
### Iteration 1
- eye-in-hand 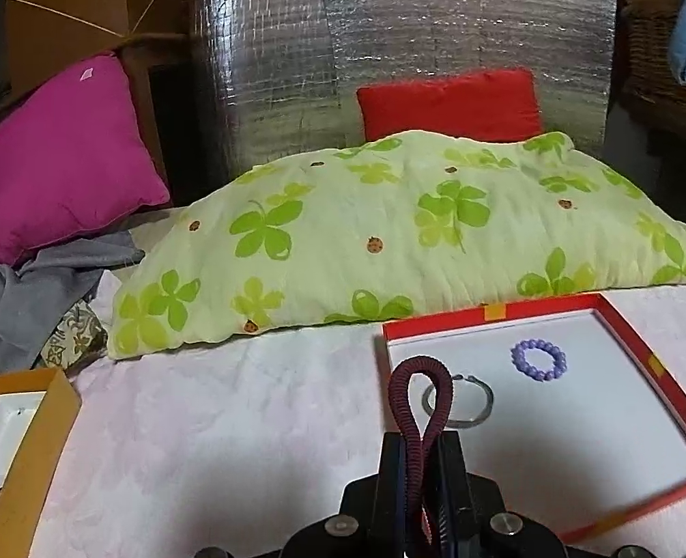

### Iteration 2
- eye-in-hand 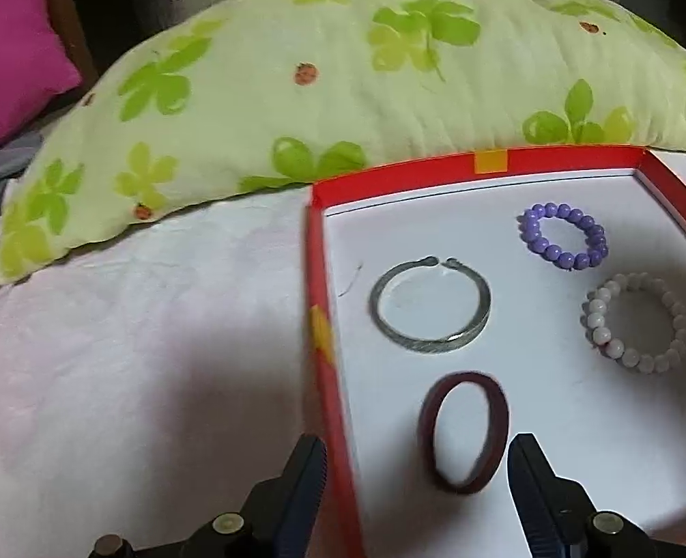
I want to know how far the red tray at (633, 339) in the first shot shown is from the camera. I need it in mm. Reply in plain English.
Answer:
The distance from the camera to the red tray at (633, 339) in the first shot shown is 364 millimetres.
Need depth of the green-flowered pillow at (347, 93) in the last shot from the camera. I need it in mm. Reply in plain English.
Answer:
The distance between the lens and the green-flowered pillow at (347, 93) in the last shot is 299 millimetres.

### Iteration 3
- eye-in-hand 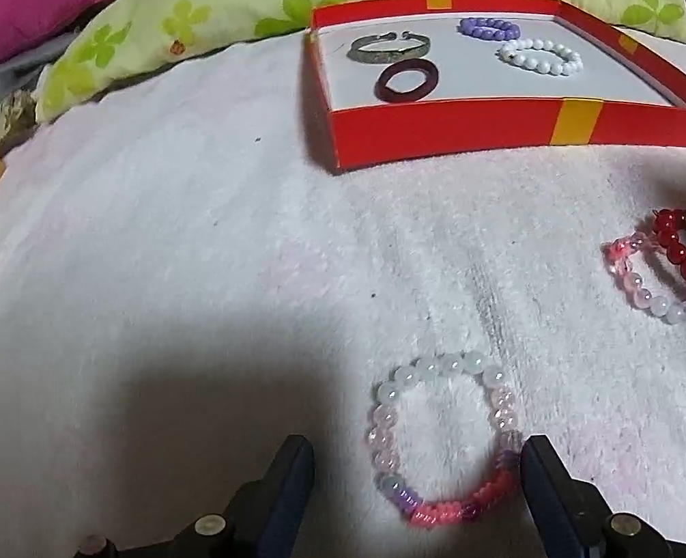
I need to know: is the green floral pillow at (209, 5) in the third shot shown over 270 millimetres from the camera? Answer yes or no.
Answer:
Yes.

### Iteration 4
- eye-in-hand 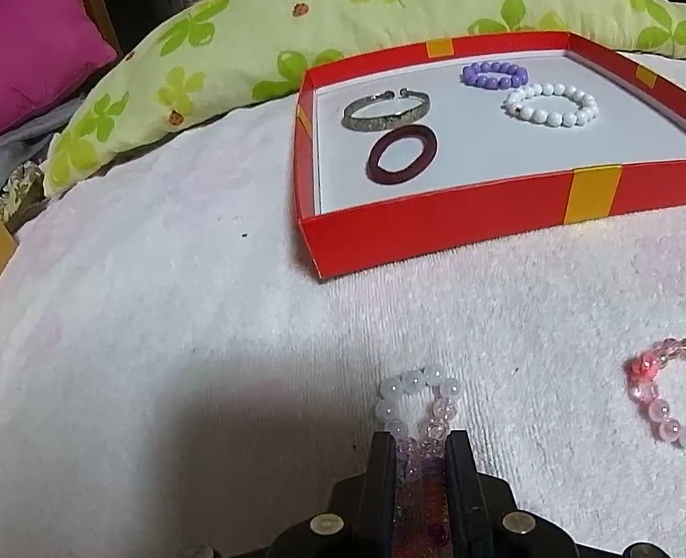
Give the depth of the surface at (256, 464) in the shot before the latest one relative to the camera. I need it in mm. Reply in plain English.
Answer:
Judging by eye, the surface at (256, 464) in the shot before the latest one is 121 millimetres from the camera.
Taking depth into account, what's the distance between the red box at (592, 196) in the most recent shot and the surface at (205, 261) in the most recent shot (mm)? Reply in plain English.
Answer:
The 3D distance between the red box at (592, 196) in the most recent shot and the surface at (205, 261) in the most recent shot comes to 197 millimetres.
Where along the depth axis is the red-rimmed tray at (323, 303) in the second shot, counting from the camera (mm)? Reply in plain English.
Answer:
The red-rimmed tray at (323, 303) in the second shot lies at roughly 219 millimetres from the camera.
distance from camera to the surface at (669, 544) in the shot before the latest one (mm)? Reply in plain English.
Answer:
Along the camera's viewing axis, the surface at (669, 544) in the shot before the latest one is 54 millimetres out.
